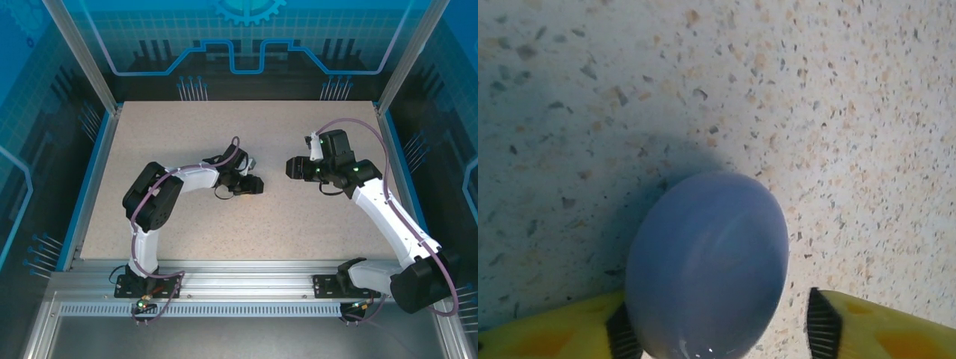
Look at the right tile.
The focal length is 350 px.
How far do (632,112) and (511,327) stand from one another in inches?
2.07

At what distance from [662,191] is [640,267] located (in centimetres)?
2.6

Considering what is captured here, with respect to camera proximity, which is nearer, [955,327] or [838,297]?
[838,297]

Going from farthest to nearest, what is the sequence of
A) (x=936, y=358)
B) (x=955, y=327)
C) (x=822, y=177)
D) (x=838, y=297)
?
1. (x=955, y=327)
2. (x=822, y=177)
3. (x=838, y=297)
4. (x=936, y=358)

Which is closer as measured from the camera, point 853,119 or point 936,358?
point 936,358

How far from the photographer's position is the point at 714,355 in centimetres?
7.8

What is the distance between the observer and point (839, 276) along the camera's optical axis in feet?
0.474

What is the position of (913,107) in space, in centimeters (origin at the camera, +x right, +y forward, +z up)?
(8.8, 15.5, 3.2)

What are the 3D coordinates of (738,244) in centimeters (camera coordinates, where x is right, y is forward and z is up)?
(0.5, 7.7, -1.4)

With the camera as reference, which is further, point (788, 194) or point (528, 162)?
point (788, 194)

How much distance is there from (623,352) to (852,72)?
0.116 meters

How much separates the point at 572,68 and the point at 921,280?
196 mm

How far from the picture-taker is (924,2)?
5.81 inches

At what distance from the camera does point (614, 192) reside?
86 millimetres

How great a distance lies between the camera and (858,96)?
13.3cm

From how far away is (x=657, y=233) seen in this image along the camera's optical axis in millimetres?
72

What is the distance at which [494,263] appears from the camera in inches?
2.91

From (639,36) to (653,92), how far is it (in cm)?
1.3

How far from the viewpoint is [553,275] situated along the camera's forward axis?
8.1 cm

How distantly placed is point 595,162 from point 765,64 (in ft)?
0.188

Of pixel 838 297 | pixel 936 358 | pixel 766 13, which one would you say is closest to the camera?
pixel 936 358

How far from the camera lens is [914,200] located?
6.66 inches

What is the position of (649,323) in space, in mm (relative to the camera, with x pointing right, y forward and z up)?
(-14, 70, -29)
